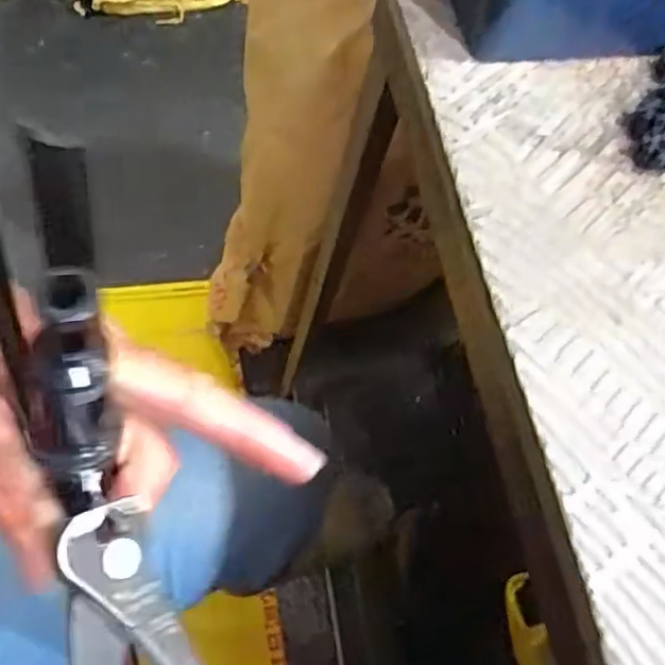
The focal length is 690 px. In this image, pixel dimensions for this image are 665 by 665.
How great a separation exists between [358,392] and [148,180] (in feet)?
2.777

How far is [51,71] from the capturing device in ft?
4.587

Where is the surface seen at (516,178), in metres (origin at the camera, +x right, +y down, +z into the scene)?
(0.084, -0.072, 0.327)

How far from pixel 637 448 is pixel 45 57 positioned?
57.56 inches

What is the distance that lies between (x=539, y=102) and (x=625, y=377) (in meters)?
0.144

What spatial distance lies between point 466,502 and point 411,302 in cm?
25.3

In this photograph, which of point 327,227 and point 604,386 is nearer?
point 604,386

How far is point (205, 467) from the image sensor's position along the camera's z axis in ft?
1.468

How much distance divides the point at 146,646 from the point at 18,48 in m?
1.483

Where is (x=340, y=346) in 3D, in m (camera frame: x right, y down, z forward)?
(0.005, 0.014, 0.790)

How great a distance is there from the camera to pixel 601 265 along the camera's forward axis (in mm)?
315

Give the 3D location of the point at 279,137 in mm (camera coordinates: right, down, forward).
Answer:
(-56, -201, 695)

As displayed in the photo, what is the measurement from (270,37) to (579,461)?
522mm

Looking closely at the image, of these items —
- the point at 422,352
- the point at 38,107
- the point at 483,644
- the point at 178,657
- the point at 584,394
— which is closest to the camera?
the point at 178,657

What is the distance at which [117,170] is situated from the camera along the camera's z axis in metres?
1.423

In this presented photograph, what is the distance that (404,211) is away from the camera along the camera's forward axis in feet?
2.026

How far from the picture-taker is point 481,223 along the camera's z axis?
0.313 metres

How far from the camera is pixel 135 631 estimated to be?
17.9cm

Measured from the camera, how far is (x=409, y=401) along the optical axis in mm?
803

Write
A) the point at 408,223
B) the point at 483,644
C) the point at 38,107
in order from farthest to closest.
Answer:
the point at 38,107
the point at 483,644
the point at 408,223

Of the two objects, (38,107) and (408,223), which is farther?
(38,107)

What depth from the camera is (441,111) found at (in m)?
0.339

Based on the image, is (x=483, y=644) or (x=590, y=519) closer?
(x=590, y=519)
